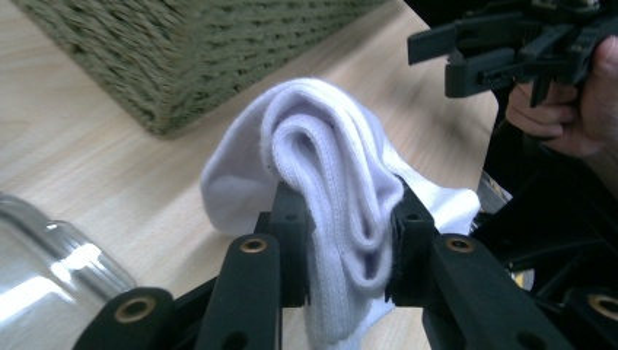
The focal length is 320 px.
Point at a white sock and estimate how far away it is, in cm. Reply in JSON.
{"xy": [305, 140], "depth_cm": 9.0}
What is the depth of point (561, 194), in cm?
34.4
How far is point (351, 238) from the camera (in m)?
0.084
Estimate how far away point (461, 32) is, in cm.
25.0
